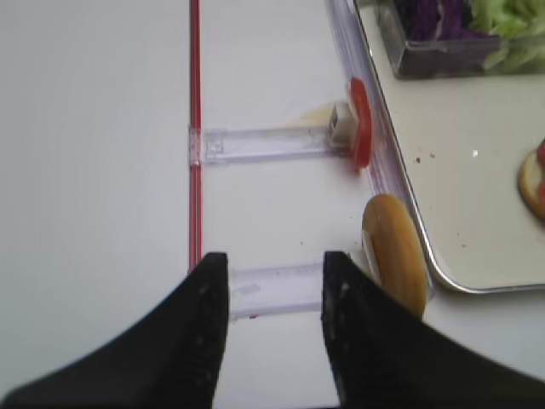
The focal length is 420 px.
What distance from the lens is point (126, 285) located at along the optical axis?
0.328 meters

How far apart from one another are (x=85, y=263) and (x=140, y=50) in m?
0.243

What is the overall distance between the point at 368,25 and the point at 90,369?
0.496 meters

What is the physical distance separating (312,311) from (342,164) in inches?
5.51

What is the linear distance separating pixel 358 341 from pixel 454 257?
30.0cm

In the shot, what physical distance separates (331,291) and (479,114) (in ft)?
1.274

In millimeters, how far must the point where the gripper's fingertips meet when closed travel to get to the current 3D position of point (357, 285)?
32

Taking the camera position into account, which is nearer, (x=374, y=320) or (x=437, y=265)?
(x=374, y=320)

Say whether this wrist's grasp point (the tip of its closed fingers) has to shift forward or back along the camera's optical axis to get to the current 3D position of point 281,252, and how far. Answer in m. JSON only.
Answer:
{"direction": "forward", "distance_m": 0.225}

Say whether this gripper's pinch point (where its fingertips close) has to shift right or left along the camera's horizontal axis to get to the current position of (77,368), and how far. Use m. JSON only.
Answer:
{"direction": "left", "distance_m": 0.030}

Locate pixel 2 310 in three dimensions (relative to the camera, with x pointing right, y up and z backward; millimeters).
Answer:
(-203, -94, -315)

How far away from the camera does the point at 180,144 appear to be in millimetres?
398

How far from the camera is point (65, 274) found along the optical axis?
1.085ft

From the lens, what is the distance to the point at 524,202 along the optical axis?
0.375 m

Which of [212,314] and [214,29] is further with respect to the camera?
[214,29]

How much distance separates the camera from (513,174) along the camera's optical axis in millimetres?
390

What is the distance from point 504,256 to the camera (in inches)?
13.73

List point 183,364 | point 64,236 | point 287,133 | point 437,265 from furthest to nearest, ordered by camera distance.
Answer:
point 287,133 → point 64,236 → point 437,265 → point 183,364

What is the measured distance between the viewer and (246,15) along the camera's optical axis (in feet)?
1.618

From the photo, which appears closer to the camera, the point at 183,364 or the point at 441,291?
the point at 183,364

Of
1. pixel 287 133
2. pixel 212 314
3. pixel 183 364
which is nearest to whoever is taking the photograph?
pixel 183 364

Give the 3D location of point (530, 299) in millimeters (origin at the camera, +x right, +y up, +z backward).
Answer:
(202, -90, -331)

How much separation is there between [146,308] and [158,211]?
82 mm

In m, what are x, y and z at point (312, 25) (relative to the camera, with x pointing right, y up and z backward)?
(0.046, 0.186, -0.489)

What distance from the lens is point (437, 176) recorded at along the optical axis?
0.386 metres

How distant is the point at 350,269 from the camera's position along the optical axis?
0.103m

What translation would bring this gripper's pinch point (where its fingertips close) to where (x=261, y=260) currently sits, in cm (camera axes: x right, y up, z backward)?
(-1.1, -3.4, -22.1)
